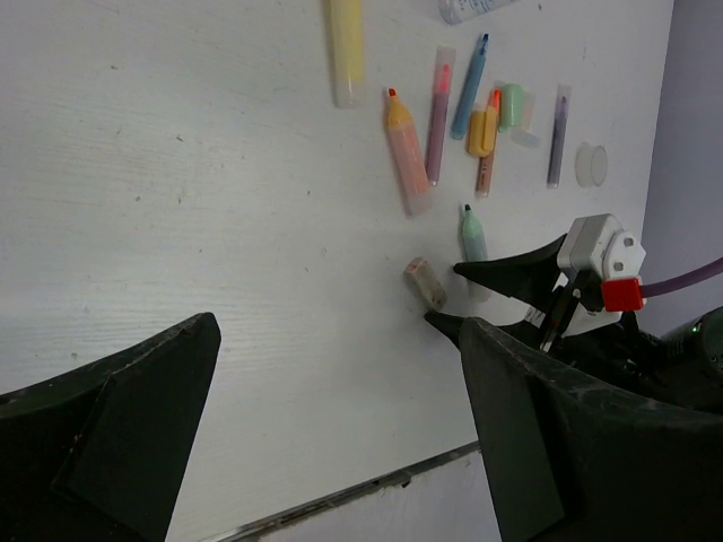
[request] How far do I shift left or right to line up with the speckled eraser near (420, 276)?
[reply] right: 6.4 cm
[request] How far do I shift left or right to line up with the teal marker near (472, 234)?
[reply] right: 11.9 cm
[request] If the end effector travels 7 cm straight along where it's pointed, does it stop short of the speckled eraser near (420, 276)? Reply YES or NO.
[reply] YES
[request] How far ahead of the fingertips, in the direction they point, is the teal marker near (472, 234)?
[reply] 22.1 cm
